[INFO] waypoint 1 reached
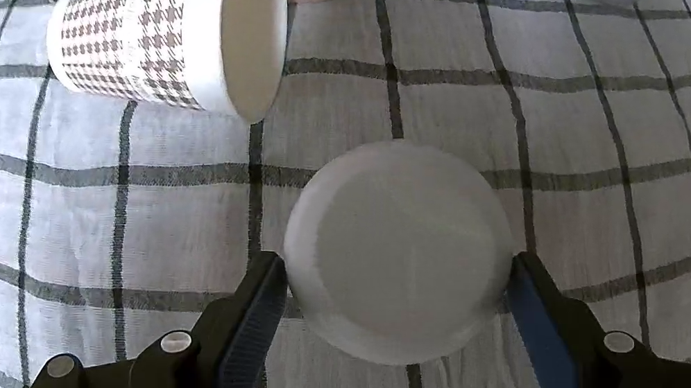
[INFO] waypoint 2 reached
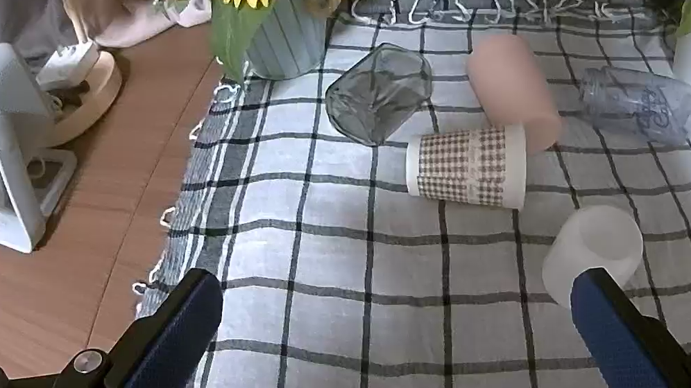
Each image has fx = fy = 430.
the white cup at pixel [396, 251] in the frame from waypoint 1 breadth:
0.058 m
